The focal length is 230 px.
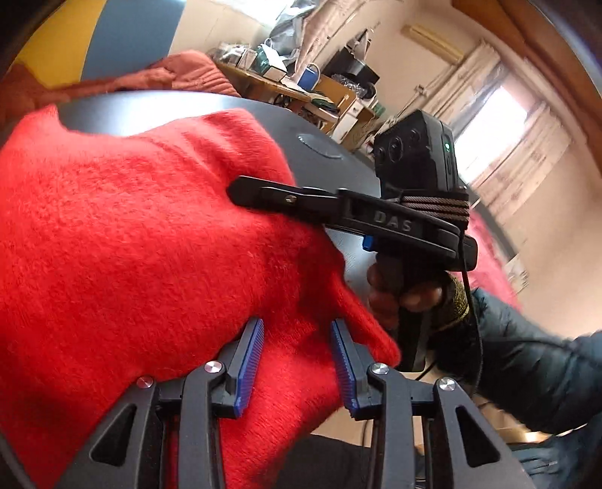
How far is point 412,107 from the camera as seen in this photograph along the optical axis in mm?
2083

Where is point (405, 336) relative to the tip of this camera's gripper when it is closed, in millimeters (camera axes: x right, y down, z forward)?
(88, 25, 34)

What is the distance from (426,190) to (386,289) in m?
0.080

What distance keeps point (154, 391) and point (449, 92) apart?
3189 mm

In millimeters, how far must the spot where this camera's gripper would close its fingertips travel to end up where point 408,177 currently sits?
130

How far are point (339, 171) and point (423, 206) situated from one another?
408 mm

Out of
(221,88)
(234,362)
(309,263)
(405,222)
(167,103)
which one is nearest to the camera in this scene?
(234,362)

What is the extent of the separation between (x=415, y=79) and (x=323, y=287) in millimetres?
3128

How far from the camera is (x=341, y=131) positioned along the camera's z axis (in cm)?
203.8

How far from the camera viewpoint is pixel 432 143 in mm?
120

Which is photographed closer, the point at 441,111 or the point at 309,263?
the point at 309,263

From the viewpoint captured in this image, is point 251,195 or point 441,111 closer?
point 251,195

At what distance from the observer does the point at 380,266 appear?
17.0 cm

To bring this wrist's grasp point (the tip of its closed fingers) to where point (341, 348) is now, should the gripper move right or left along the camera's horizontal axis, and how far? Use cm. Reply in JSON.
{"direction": "right", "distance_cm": 2.0}

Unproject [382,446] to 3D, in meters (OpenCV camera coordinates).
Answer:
(0.023, 0.050, 0.045)

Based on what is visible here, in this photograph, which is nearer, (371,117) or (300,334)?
(300,334)

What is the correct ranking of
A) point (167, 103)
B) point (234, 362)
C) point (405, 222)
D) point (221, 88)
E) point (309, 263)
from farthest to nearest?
1. point (221, 88)
2. point (167, 103)
3. point (309, 263)
4. point (405, 222)
5. point (234, 362)

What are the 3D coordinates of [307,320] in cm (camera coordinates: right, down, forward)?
(0.6, 3.3, 12.6)

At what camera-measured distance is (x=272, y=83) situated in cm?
94.1

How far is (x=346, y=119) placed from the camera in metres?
1.902

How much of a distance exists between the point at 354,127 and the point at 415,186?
2.646 m

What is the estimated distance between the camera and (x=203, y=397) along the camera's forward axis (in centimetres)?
6.0

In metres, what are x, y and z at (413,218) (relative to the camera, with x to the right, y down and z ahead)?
(0.061, -0.023, 0.108)

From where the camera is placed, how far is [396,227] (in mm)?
108

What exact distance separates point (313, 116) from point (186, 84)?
55.07 inches

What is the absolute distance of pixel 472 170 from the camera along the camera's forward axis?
2.030 meters

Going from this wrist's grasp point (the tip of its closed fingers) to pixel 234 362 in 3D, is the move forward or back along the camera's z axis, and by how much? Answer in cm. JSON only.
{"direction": "back", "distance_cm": 5.0}
